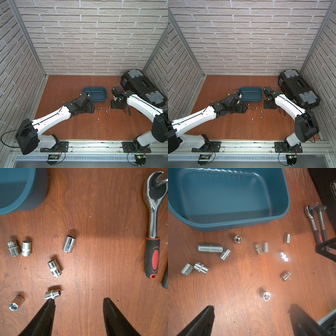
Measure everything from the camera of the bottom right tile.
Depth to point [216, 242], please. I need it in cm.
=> 22.3 cm
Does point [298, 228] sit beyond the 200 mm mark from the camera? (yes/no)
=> Yes
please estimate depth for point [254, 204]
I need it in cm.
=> 26.5 cm
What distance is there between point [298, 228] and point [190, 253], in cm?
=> 32.2 cm
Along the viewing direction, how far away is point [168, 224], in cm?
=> 19.6 cm
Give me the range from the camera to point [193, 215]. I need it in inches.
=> 8.3 in
